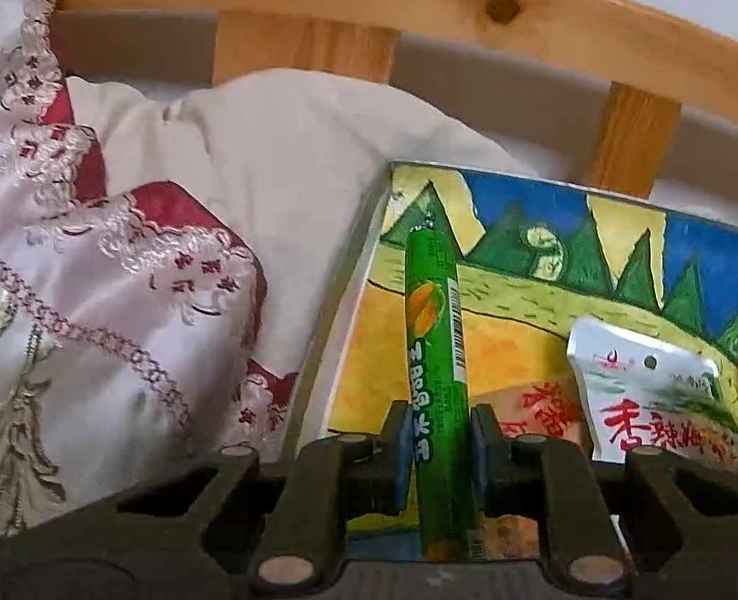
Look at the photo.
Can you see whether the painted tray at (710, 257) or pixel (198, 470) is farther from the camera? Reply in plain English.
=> Of the painted tray at (710, 257) and pixel (198, 470), the one with the larger depth is the painted tray at (710, 257).
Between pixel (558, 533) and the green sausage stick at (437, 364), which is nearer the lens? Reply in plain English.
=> Of pixel (558, 533) and the green sausage stick at (437, 364), the one nearer the lens is pixel (558, 533).
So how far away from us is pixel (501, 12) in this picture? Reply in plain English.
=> The range from the camera to pixel (501, 12) is 271 mm.
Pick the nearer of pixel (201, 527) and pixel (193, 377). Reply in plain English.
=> Weighing pixel (201, 527) against pixel (193, 377) for camera distance, the nearer is pixel (201, 527).
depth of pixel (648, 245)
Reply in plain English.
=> In camera coordinates, pixel (648, 245) has a depth of 288 mm.
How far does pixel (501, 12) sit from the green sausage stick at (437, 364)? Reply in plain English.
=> The distance separating the green sausage stick at (437, 364) and pixel (501, 12) is roughly 228 mm.
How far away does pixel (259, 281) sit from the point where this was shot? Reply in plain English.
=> The camera sees pixel (259, 281) at a depth of 220 mm.
